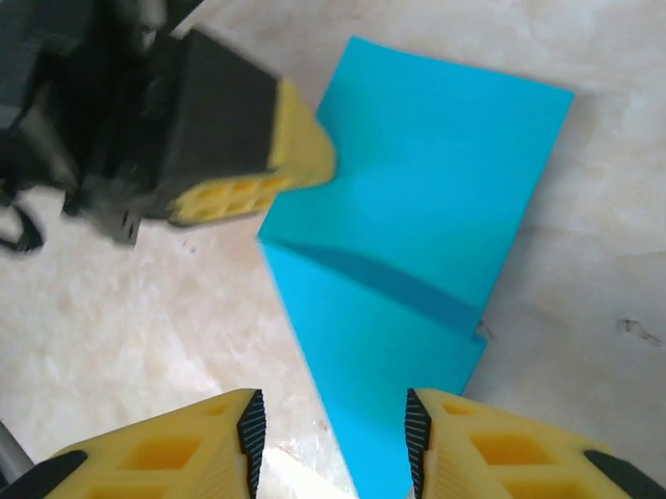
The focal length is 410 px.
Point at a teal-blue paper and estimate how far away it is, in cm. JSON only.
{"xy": [387, 255], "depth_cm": 16.8}
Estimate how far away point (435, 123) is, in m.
0.17
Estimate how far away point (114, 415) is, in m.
0.25
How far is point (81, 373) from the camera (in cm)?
27.8
